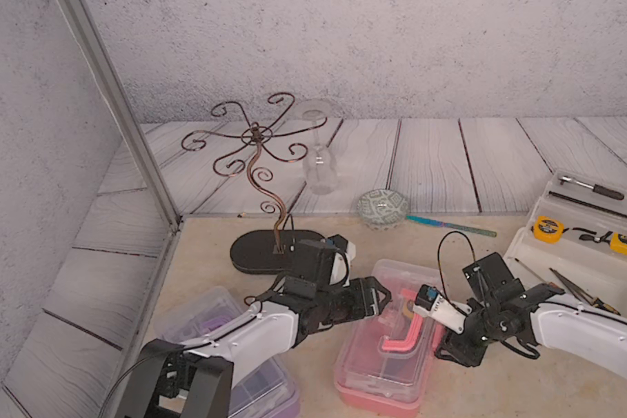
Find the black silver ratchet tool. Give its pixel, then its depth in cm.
(563, 178), 114.0 cm
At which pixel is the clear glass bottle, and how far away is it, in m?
(321, 168), 1.064 m
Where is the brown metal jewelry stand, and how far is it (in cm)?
(275, 249), 114.4 cm
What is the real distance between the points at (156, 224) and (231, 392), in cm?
83.2
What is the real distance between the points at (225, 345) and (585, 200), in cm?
83.9
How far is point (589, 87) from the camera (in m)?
1.03
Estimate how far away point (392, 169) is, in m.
1.18
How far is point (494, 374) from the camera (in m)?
0.97
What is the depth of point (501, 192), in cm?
122.6
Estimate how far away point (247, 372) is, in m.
0.58
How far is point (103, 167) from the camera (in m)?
1.00
